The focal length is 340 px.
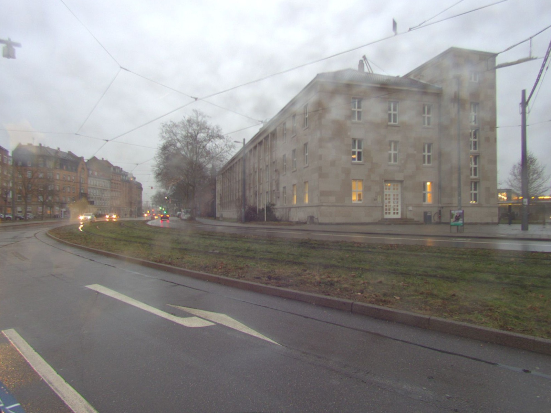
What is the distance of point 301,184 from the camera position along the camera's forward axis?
1311 inches

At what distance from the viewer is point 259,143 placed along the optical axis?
4952 cm

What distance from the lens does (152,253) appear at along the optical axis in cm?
1116

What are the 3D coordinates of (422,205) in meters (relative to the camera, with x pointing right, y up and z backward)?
(13.28, 0.05, -32.01)

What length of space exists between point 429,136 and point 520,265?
86.0 ft

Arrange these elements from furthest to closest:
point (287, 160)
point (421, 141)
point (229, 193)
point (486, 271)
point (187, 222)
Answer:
point (229, 193) → point (187, 222) → point (287, 160) → point (421, 141) → point (486, 271)

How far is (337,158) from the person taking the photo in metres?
29.8

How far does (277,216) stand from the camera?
40725 mm

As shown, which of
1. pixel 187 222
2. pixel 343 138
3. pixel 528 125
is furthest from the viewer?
pixel 187 222

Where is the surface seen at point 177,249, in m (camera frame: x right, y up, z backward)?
(-3.61, -1.55, -12.51)

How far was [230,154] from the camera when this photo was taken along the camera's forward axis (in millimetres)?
56637

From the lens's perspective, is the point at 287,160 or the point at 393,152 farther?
the point at 287,160

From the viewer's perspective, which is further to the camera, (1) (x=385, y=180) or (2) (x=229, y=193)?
(2) (x=229, y=193)

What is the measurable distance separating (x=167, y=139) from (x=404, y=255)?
46251 millimetres

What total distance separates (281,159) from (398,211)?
1426 cm

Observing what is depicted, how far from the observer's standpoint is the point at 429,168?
32.4 metres

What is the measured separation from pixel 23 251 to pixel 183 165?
40.4 m

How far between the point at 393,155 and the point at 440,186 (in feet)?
17.8

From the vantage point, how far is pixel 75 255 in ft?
37.8

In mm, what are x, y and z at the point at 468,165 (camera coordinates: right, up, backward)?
(17359, 3600, -31903)

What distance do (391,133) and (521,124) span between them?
1012cm

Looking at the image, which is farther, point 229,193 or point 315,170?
point 229,193

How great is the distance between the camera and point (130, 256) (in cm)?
1016
